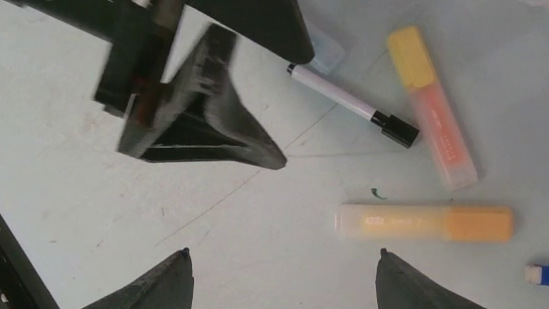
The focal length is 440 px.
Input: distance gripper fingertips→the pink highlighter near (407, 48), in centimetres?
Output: 20.9
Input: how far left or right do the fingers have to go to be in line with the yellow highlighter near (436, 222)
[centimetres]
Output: right 10.1
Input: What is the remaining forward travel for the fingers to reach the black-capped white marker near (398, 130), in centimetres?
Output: 14.9
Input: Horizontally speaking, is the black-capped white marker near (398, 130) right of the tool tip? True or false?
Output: true
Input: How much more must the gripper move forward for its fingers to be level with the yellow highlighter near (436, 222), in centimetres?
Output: 9.4
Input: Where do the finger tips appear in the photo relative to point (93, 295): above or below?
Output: above
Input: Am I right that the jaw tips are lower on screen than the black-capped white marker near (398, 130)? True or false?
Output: true
